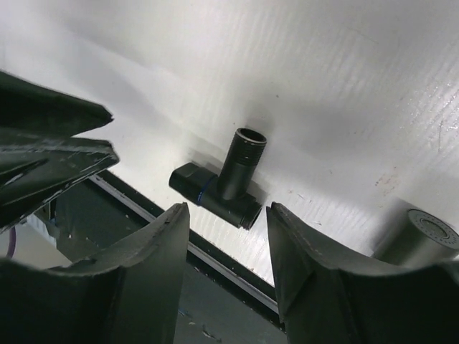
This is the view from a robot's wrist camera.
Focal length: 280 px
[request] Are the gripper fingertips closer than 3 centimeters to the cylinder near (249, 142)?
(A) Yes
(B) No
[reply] (B) No
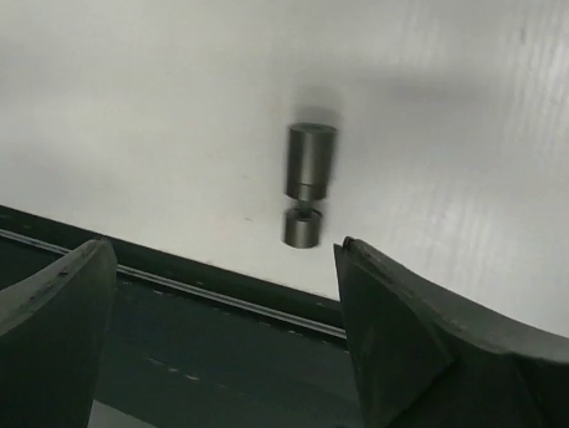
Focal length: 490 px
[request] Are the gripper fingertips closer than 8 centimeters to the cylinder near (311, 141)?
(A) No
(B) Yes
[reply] (A) No
